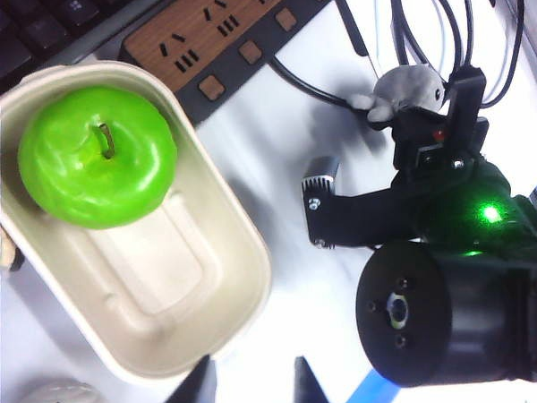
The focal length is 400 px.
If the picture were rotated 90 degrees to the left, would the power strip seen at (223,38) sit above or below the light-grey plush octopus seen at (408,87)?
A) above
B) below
B
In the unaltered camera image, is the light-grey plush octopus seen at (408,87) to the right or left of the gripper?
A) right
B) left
A
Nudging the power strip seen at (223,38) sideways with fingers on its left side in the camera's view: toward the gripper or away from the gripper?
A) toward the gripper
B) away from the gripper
A
